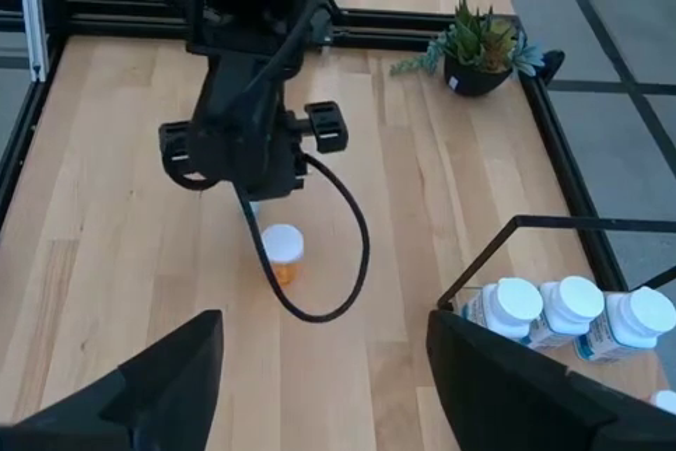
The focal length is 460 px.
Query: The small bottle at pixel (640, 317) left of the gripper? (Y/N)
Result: N
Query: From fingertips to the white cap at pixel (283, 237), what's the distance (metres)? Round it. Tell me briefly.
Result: Something like 0.37 m.
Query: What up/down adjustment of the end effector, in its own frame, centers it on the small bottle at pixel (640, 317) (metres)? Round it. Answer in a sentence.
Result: Move 0.13 m down.
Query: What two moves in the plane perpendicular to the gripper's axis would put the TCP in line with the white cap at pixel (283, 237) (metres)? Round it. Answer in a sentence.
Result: Shift 0.01 m left and 0.10 m down.
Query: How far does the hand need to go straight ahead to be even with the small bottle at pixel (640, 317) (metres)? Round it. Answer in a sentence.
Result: It's 0.24 m.
